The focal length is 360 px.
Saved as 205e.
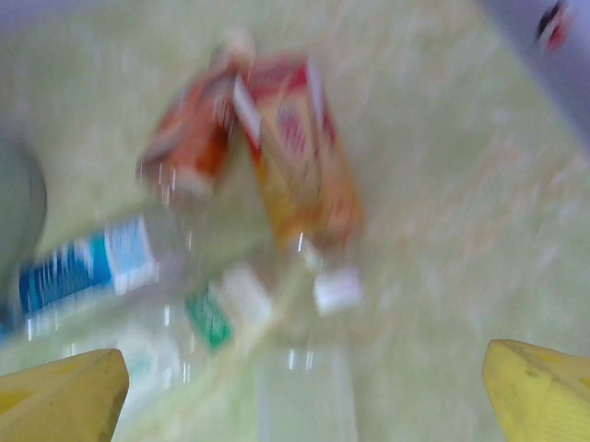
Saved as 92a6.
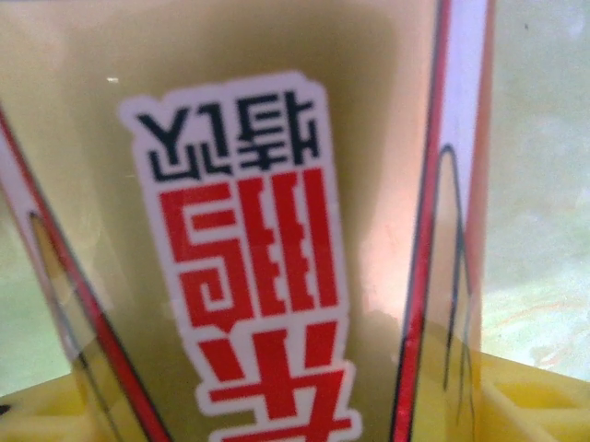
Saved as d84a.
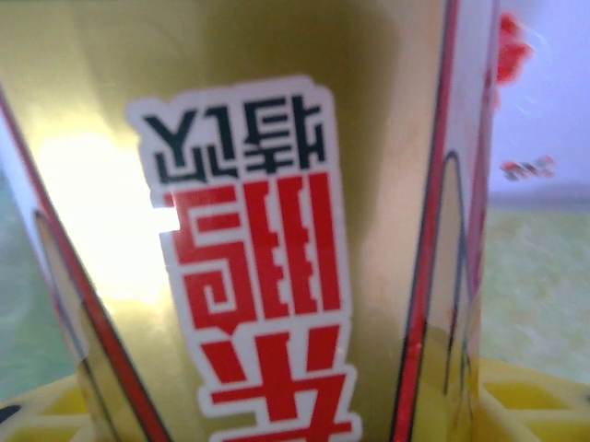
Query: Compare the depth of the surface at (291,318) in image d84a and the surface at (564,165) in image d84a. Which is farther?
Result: the surface at (564,165) in image d84a
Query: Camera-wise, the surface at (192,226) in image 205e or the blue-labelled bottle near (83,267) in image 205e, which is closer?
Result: the blue-labelled bottle near (83,267) in image 205e
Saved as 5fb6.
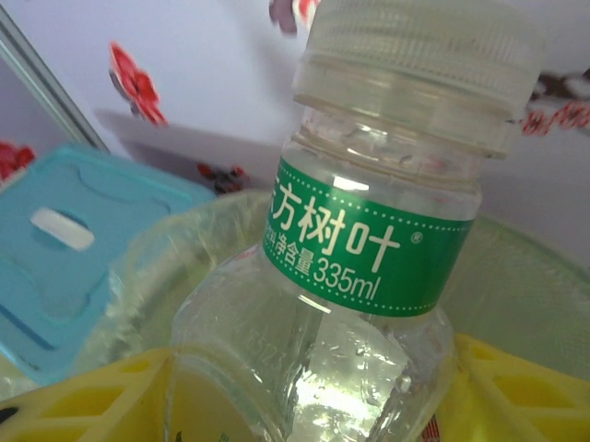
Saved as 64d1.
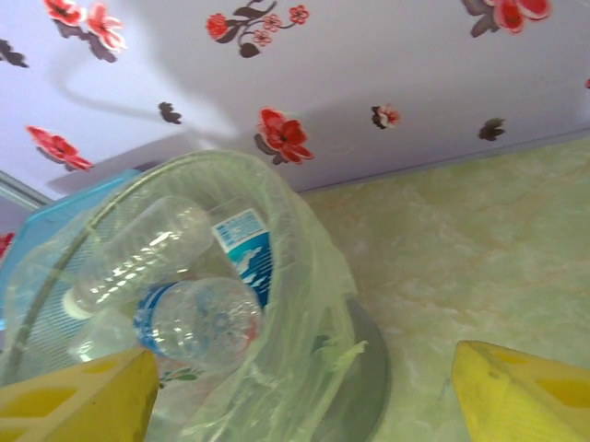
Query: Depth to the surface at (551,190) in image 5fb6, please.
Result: around 11.8 in
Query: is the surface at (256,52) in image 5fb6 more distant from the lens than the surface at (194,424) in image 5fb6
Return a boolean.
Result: true
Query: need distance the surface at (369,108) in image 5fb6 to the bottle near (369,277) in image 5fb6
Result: around 1.4 in
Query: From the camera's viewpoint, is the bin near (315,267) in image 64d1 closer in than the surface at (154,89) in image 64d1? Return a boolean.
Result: true
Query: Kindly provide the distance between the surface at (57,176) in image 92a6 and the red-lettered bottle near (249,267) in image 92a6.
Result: around 1.2 in
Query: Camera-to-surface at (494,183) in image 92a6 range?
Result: around 4.0 in
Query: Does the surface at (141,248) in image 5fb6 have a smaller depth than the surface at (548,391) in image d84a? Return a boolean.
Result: false
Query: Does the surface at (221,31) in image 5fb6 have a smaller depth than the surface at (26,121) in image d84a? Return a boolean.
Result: false
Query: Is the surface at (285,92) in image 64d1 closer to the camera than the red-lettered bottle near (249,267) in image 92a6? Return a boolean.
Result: false
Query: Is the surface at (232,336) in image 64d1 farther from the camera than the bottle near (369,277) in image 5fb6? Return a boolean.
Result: true
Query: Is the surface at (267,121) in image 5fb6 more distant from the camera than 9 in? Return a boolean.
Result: true
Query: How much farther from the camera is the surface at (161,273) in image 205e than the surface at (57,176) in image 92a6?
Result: 7.7 in
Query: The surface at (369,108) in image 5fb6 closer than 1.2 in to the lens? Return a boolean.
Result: false
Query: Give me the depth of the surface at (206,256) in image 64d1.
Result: around 11.9 in
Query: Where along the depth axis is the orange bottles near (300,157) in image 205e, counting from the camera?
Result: around 9.3 in
